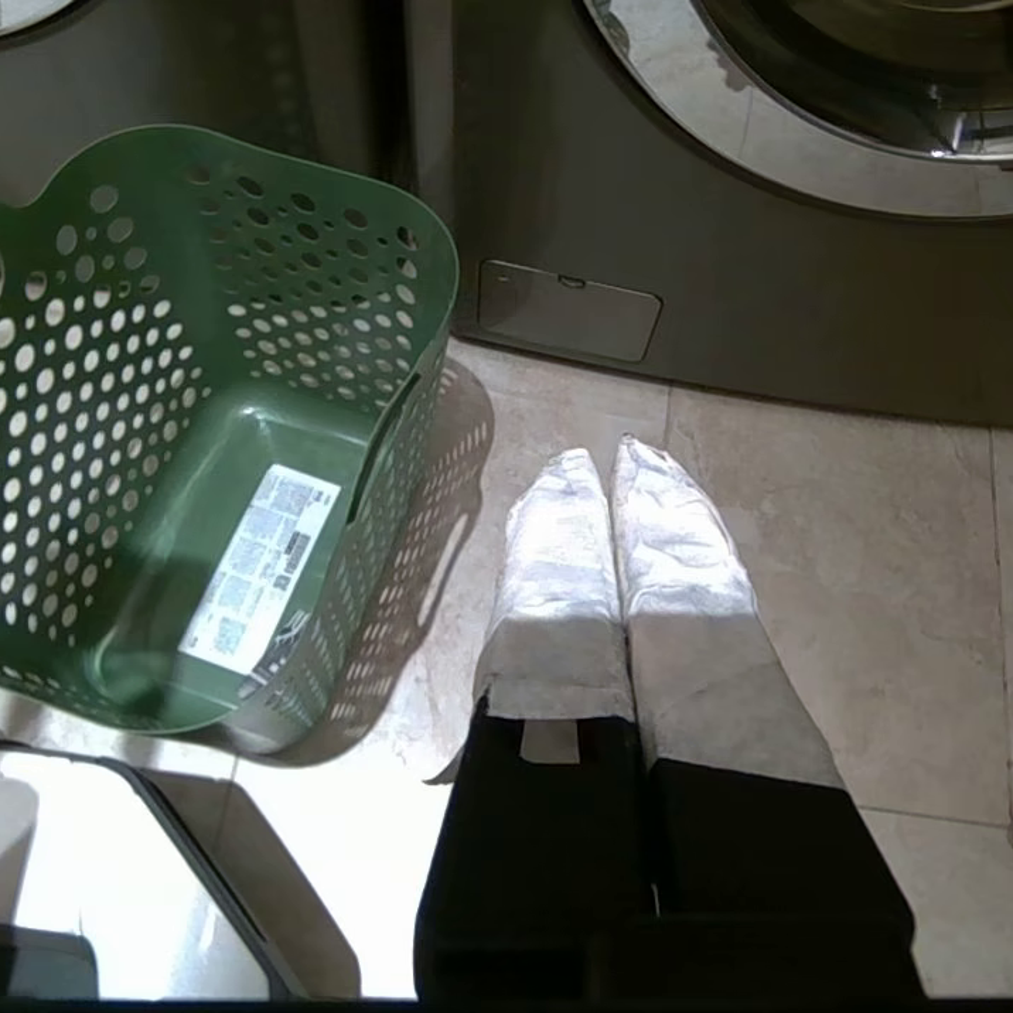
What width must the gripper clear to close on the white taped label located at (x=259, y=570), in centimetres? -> Around 7.0 cm.
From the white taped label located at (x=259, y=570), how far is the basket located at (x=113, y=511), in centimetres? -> Around 13.3 cm.
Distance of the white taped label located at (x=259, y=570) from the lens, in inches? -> Around 32.9 in.
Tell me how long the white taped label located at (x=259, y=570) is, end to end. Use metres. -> Around 0.192 m.
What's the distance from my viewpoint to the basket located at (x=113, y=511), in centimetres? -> Around 77.7 cm.
